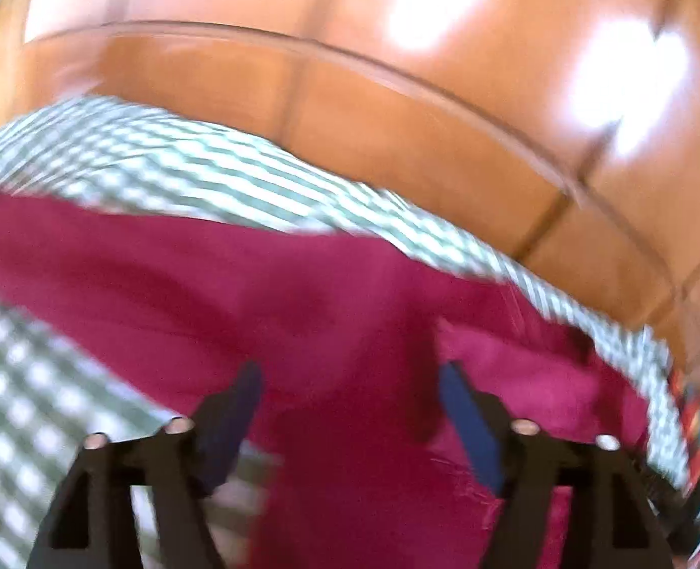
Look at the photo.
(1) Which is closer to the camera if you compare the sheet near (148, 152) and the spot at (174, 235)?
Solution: the spot at (174, 235)
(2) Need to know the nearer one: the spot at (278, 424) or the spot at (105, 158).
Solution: the spot at (278, 424)
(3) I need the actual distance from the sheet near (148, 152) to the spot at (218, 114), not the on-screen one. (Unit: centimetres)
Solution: around 14.5 cm
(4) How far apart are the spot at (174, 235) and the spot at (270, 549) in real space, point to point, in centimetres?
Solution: around 21.2 cm
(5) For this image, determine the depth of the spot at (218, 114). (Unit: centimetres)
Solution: around 36.7 cm
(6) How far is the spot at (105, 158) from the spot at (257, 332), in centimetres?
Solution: around 27.9 cm
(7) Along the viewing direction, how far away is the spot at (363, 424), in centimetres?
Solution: around 15.6 cm
